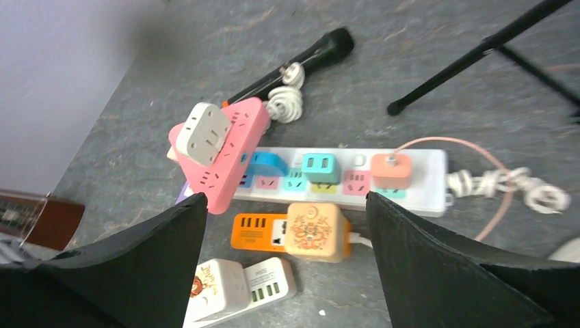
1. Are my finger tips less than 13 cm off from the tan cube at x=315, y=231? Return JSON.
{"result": false}
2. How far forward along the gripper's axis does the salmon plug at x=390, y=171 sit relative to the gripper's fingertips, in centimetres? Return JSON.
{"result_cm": 11.7}
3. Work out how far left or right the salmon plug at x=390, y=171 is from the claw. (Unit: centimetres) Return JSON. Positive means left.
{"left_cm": -11.2}
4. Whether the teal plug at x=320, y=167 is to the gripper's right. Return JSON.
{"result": true}
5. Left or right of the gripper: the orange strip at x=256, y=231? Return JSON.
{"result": "left"}
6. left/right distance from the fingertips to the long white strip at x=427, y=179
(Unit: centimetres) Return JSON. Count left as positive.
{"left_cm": -16.4}
